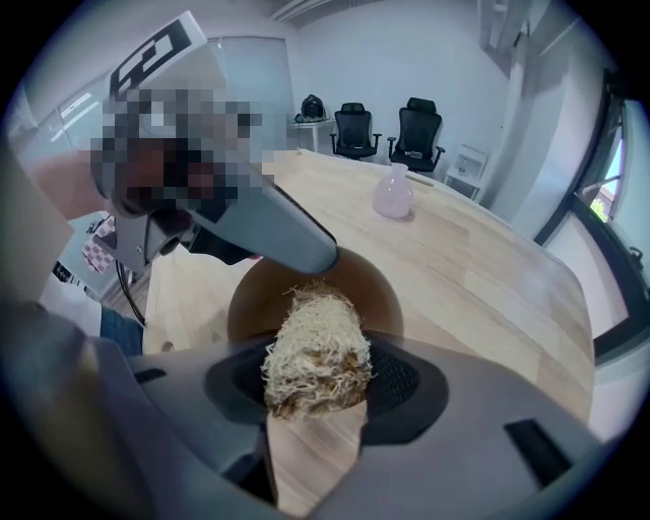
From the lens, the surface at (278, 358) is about 66 mm away.
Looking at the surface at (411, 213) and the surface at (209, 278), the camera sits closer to the surface at (209, 278).
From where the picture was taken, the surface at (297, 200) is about 340 mm away.
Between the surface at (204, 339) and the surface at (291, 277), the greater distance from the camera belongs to the surface at (204, 339).
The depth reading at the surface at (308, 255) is 75 mm.
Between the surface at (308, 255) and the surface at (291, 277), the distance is 40 mm.
